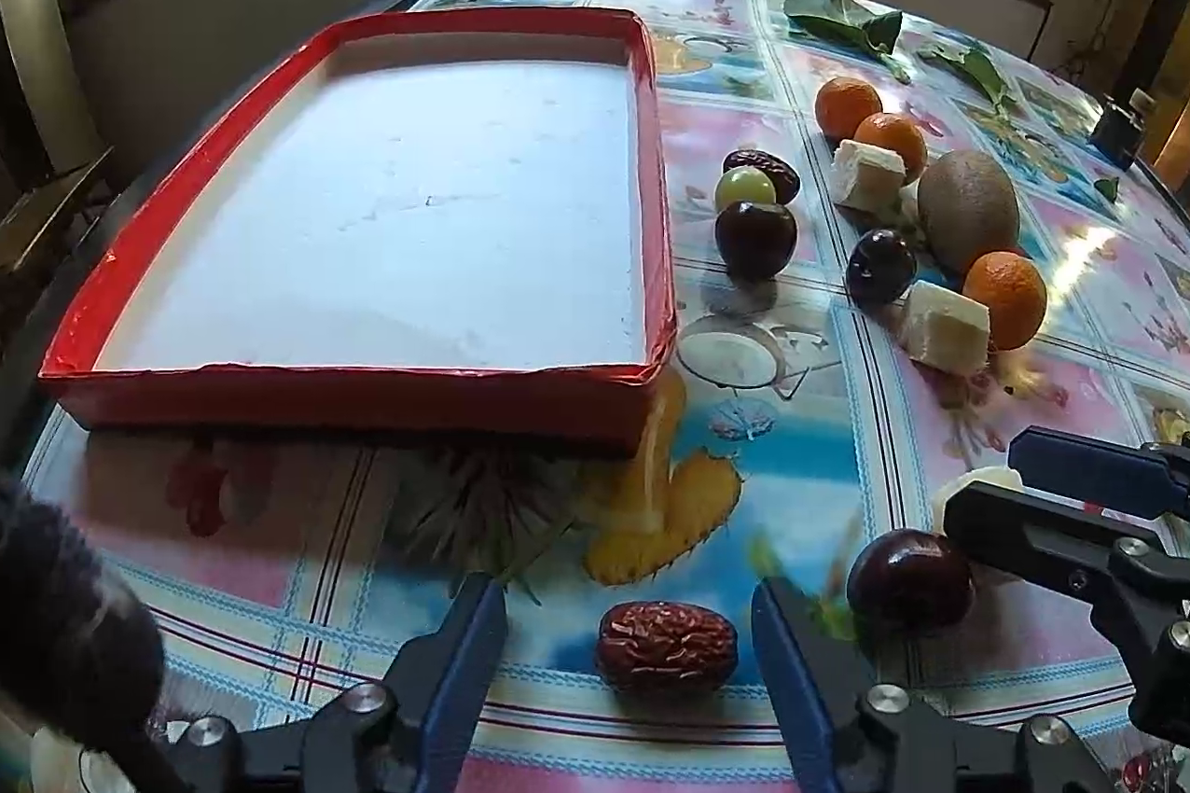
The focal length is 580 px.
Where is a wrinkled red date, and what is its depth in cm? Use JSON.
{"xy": [668, 646], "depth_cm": 10.6}
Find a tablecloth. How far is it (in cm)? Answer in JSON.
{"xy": [1104, 331], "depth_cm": 20.5}
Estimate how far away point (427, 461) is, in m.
0.139
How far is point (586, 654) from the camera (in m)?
0.116
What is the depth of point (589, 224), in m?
0.190
